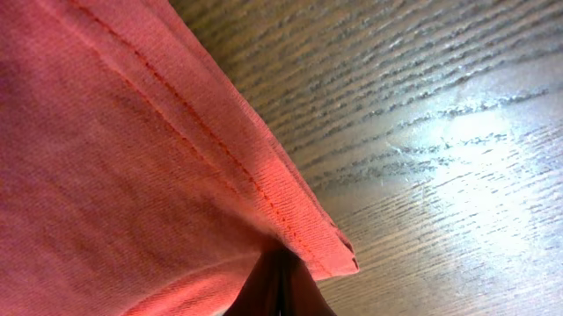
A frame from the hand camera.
1. Checking: how far is the point at 57,254 from my camera right now in cm? No need to be exact.
9 cm
2. i need the depth for the point at 48,74
(in cm) No need to be exact.
7 cm
3. Using depth, how far is the point at 57,254 from the point at 438,192 in cm? No need to be exact.
12 cm
4. I'd like to know the distance between the point at 500,109 and the point at 471,233. (in cm) No need to be exact.
4 cm
5. Now find how far the point at 76,143 is from the point at 135,287. (in cm) No need to be exact.
6 cm
6. Which is nearest the camera out of the point at 76,143 and the point at 135,287?
the point at 76,143
